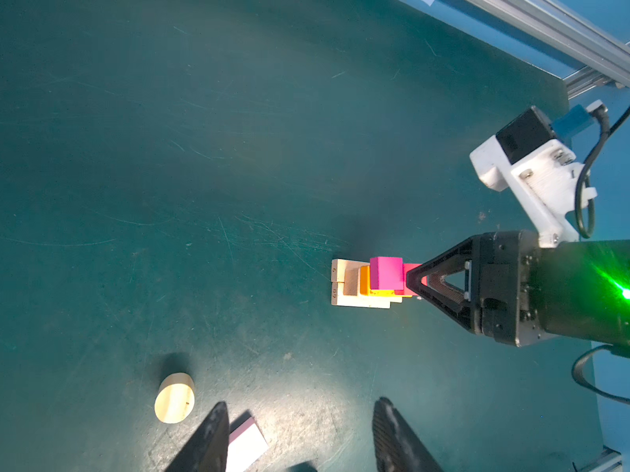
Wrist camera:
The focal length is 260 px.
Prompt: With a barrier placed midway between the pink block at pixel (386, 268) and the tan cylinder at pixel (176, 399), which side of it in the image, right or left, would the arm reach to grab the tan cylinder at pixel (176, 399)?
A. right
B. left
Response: B.

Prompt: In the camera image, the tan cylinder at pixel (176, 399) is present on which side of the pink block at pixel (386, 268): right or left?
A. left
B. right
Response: A.

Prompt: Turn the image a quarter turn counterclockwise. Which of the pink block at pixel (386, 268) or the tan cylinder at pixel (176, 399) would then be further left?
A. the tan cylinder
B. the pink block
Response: B.

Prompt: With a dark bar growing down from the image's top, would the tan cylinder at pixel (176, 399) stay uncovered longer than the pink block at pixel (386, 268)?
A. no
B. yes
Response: B.

